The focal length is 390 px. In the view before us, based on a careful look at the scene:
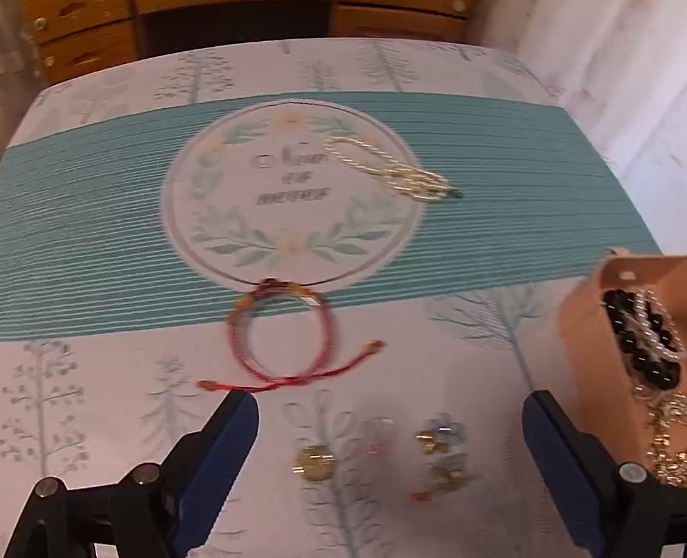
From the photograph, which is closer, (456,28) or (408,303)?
(408,303)

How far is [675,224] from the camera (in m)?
0.355

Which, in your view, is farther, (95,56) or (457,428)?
(95,56)

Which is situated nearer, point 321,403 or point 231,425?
point 231,425

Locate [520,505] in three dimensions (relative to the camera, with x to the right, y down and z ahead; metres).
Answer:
(0.098, 0.131, 0.178)

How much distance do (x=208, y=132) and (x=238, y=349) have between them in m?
0.201

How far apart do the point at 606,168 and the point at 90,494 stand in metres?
0.474

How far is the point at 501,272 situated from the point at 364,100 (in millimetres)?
212

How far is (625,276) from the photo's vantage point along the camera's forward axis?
0.232m

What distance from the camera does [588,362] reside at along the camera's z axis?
0.204 m

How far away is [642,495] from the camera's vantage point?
5.2 centimetres

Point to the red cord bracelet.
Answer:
(282, 348)

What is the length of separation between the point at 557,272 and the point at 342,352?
174mm

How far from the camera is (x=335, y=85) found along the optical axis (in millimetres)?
358

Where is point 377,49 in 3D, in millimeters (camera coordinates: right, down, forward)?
(33, -276, 409)

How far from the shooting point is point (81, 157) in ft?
0.959

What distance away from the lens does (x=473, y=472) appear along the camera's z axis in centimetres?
18.9

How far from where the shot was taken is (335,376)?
214mm
